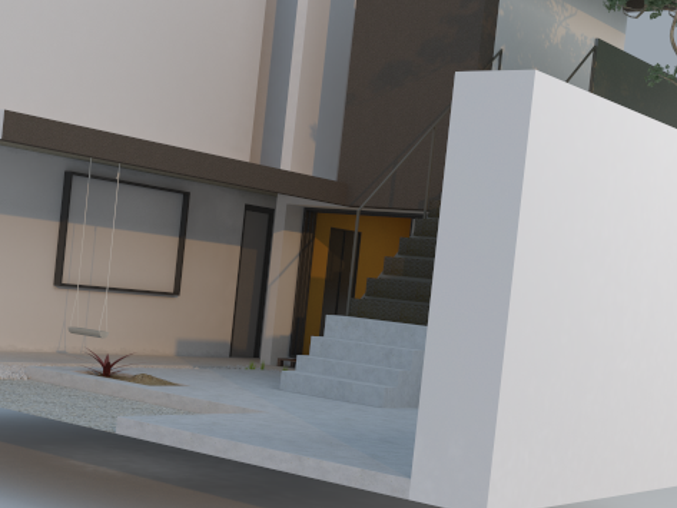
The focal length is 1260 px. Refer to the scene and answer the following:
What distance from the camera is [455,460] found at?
6.78 meters

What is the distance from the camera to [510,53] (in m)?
14.6

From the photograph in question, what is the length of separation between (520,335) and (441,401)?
1.81 feet

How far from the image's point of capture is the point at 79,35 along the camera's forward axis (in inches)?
554

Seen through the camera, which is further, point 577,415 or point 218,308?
point 218,308

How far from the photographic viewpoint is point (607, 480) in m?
7.84

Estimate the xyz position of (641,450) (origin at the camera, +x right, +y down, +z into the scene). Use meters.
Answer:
(1.97, 1.27, 8.24)

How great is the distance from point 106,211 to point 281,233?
241cm

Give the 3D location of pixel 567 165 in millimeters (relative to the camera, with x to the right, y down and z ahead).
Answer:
(1261, -486, 7079)

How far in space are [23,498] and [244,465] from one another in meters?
3.11

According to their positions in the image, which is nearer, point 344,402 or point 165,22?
point 344,402

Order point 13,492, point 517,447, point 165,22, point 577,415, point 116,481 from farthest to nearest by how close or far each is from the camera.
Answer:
1. point 165,22
2. point 116,481
3. point 13,492
4. point 577,415
5. point 517,447

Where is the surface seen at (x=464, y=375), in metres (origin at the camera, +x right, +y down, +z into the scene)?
(0.67, 0.65, 6.79)

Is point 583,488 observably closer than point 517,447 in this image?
No

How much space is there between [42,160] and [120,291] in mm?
1934

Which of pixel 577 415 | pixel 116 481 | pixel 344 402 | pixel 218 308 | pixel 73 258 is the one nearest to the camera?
pixel 577 415

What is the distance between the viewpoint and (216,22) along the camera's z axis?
15.9 metres

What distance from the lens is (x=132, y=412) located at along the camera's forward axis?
956 centimetres

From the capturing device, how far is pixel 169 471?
10.9m

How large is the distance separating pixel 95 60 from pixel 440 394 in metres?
8.63

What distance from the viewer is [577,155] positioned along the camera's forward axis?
7.17m

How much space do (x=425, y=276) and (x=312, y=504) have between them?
322cm

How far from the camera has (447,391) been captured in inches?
269
